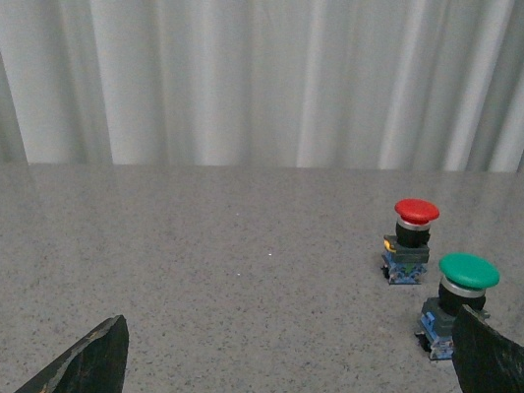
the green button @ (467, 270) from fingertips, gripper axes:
right by 0.142 m, down by 0.081 m and forward by 0.144 m
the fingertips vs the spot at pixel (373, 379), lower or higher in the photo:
higher
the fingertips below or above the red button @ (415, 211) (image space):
below
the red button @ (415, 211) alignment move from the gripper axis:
right by 0.141 m and down by 0.080 m
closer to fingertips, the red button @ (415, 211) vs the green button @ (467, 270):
the green button
